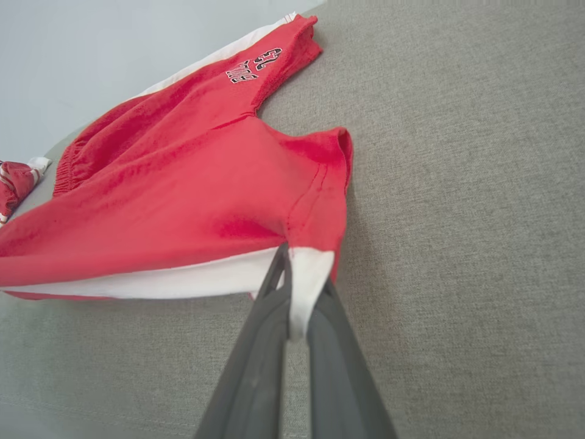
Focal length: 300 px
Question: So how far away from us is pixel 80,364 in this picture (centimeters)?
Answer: 23.4cm

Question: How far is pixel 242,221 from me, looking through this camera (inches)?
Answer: 6.5in

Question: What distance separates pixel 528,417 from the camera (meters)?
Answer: 0.110m

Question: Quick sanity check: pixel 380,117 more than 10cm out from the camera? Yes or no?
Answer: Yes

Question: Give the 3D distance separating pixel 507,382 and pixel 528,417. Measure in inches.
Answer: 0.5in

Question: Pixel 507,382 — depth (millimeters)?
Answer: 117mm

